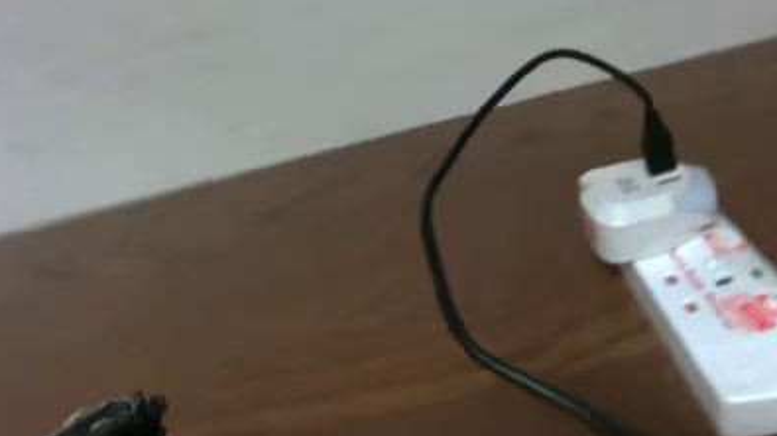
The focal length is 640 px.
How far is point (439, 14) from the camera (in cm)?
57.0
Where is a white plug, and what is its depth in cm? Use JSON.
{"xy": [646, 211], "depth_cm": 33.2}
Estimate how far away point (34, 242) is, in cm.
58.7
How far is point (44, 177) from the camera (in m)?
0.603
